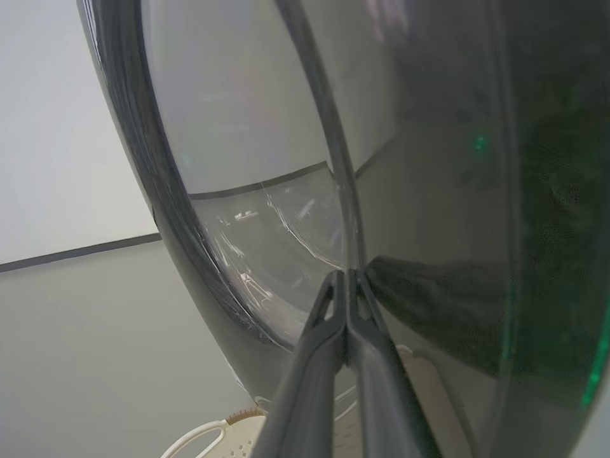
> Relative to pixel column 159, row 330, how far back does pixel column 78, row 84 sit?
That's about 30.3 cm.
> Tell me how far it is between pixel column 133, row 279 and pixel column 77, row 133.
Straight line: 56.1 cm.
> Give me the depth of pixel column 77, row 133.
Roughly 117.1 cm from the viewpoint.
